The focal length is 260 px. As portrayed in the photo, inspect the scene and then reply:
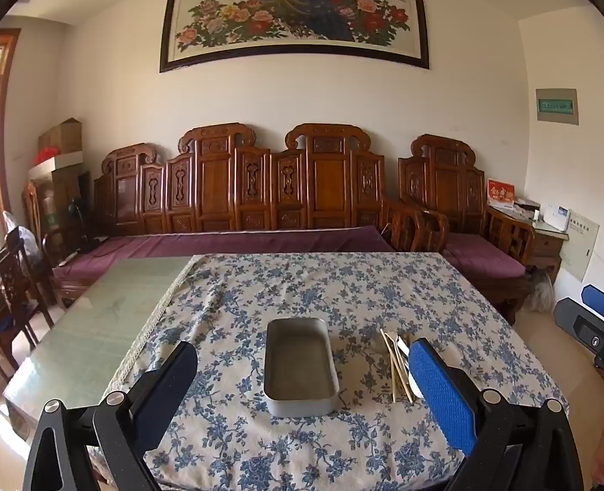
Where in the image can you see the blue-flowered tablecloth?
(261,456)

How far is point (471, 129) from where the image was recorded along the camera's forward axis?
146.9 cm

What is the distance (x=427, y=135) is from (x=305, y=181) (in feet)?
2.892

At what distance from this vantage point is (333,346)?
52.6cm

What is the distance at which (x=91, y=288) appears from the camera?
0.721 metres

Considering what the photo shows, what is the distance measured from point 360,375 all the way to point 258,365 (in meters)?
0.201

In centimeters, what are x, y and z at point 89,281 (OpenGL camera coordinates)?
(-115.2, -16.1, -106.7)

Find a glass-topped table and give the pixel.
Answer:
(91,328)

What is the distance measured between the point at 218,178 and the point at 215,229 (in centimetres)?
32.4

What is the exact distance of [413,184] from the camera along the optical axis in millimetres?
1557

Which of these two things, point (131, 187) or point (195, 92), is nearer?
point (195, 92)

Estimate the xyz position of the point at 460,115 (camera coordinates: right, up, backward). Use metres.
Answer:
(1.114, 0.952, -1.442)

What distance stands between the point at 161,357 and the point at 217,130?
142.2 centimetres

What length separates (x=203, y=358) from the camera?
484mm

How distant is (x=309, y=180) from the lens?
155.4 cm

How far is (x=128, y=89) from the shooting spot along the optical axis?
1.348 metres

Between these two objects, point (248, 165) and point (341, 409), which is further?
point (248, 165)

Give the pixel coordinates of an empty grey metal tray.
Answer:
[301, 366]

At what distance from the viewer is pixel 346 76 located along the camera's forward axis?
1.399 metres

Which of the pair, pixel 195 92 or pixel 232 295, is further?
pixel 195 92
